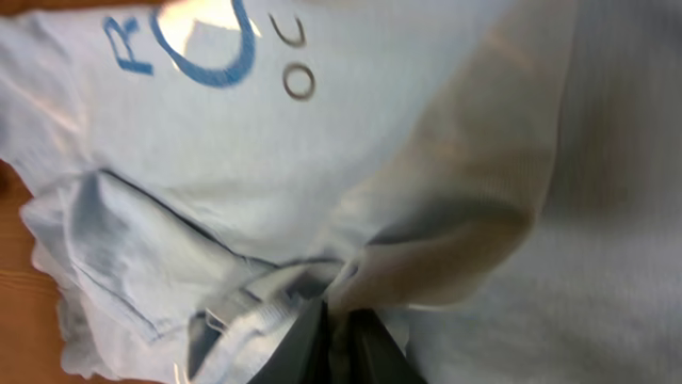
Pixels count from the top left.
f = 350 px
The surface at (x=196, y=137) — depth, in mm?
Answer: It's 178 millimeters away.
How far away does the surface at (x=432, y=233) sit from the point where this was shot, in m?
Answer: Approximately 0.123 meters.
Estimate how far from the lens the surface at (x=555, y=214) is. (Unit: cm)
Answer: I'd say 10.4 centimeters.
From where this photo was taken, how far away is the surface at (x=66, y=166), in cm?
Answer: Close to 23.8 centimeters.
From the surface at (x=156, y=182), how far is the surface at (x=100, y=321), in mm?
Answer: 111 millimeters
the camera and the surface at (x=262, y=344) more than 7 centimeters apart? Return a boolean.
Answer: true
